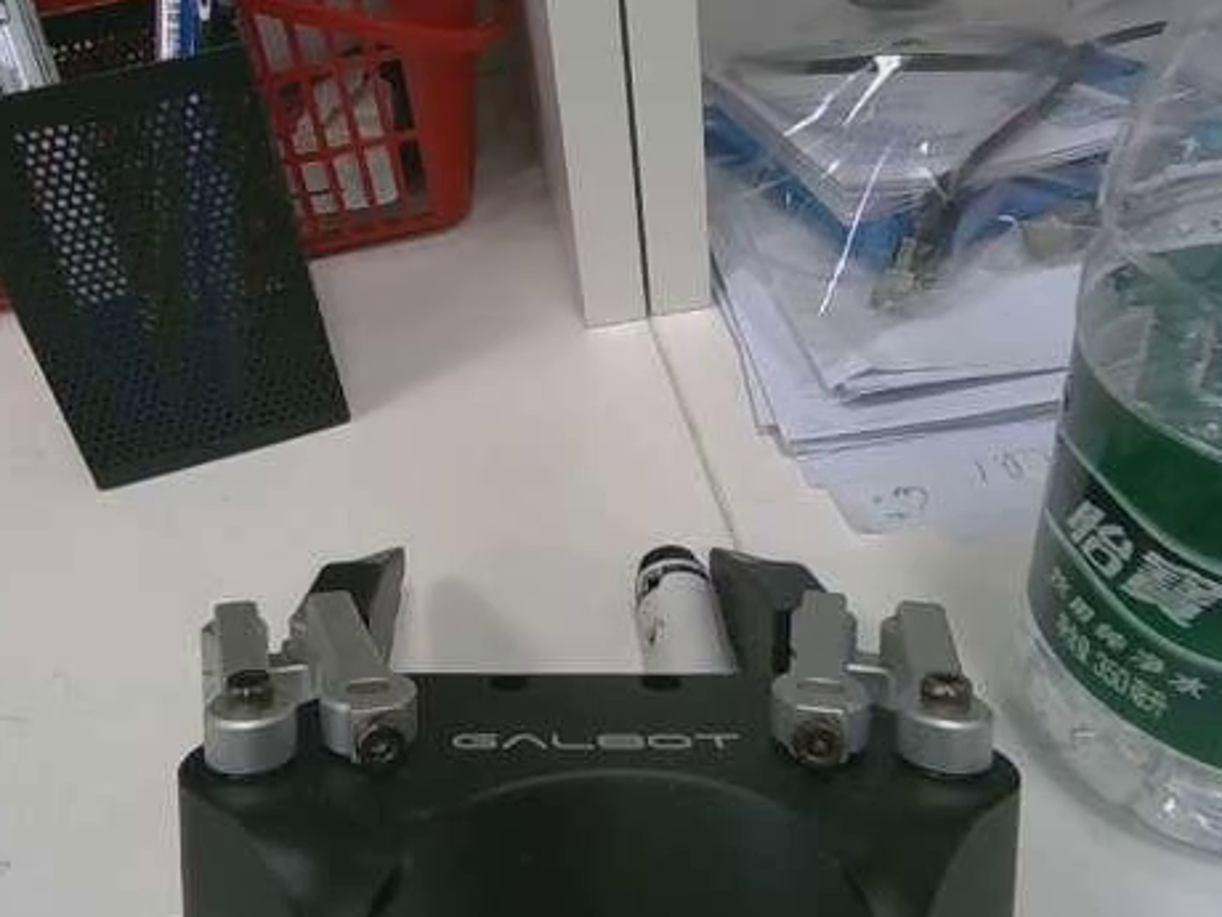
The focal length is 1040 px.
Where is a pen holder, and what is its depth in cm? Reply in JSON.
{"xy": [123, 190], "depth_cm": 24.4}
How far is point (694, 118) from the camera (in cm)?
28.1
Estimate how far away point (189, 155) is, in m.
0.244
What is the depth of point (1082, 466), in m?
0.149
